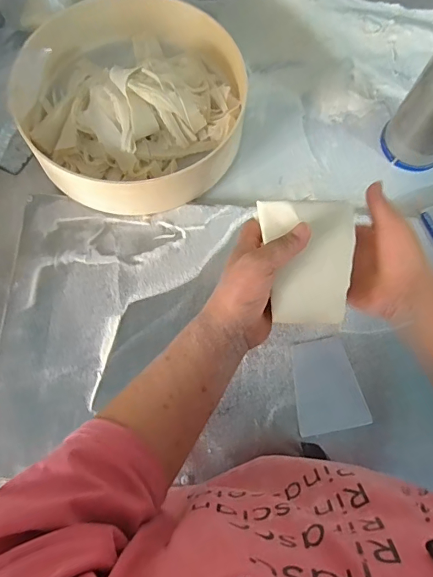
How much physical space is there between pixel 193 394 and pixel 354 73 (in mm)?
558

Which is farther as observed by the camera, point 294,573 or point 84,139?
point 84,139

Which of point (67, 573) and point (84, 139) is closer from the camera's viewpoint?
point (67, 573)

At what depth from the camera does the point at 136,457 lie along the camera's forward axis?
0.31 meters

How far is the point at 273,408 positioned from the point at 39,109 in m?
0.51

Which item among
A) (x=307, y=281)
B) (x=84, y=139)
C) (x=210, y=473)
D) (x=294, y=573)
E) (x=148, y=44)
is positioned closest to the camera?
(x=294, y=573)

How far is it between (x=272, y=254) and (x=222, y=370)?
10.3cm

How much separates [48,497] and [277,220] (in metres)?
0.27

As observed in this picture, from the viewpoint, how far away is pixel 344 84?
64.3 centimetres

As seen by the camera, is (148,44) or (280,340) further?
(148,44)

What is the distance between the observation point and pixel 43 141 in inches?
22.35

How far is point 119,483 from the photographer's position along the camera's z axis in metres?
0.29

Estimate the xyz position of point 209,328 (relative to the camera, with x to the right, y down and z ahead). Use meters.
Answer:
(-0.005, 0.032, 0.354)

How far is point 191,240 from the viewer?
56.4 centimetres

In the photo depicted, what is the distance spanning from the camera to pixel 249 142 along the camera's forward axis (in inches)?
24.68

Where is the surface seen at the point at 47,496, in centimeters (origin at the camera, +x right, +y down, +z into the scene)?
(-10.4, 12.8, 27.1)

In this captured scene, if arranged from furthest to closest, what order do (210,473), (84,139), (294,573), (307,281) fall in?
(84,139), (210,473), (307,281), (294,573)

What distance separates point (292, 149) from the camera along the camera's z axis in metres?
0.62

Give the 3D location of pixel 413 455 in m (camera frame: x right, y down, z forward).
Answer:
(0.228, 0.193, 0.506)

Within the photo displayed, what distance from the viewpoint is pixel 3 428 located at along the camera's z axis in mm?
504

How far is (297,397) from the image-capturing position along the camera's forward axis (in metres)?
0.51

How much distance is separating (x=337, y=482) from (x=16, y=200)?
1.696 feet

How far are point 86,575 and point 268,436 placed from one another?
29.8 centimetres
